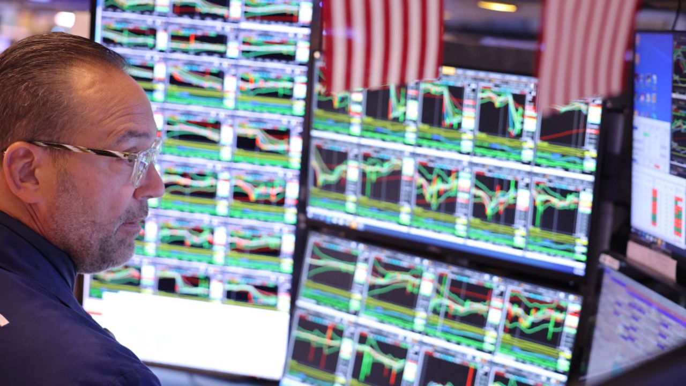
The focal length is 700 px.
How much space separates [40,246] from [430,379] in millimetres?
1081

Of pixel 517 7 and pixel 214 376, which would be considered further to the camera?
pixel 517 7

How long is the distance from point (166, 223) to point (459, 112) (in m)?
0.98

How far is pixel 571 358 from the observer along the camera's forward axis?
1710 mm

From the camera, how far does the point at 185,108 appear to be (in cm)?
214

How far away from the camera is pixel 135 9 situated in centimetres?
214

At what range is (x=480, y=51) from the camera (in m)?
1.76

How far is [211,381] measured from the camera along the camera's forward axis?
2.18m

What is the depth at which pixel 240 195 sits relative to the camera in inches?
84.3

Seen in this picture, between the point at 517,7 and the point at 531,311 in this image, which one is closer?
the point at 531,311

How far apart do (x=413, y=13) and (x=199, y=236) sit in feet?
3.09

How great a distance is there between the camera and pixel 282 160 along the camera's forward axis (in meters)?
2.09

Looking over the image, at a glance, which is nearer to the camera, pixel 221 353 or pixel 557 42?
pixel 557 42

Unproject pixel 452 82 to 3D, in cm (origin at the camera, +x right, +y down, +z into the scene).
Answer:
(28, -29, 181)

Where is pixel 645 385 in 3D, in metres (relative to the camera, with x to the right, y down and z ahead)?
(0.11, 0.07, 0.26)

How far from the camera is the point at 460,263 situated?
6.04 ft

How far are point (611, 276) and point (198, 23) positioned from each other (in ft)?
4.48

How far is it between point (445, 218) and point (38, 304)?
1.09 m

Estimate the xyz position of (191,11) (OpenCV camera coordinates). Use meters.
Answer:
(-0.46, -0.55, 2.11)

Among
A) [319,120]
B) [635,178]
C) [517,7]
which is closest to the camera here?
[635,178]

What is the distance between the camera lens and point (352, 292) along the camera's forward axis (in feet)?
6.56

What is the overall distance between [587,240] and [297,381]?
93 cm

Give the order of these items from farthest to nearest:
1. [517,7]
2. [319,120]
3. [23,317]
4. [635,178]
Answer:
[517,7] → [319,120] → [635,178] → [23,317]
